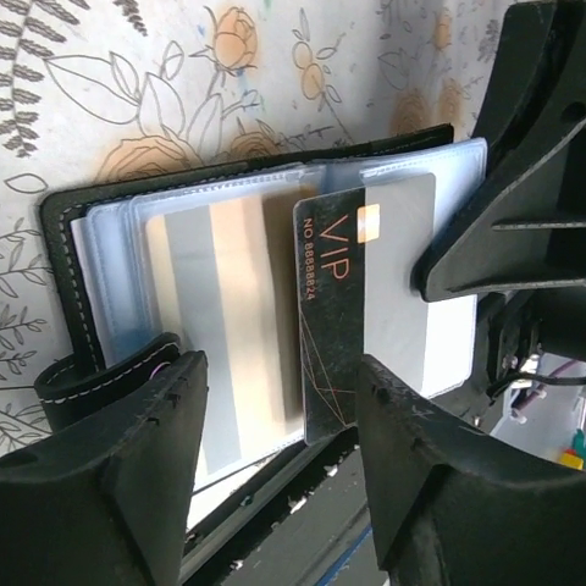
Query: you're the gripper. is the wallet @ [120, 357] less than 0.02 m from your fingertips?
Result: no
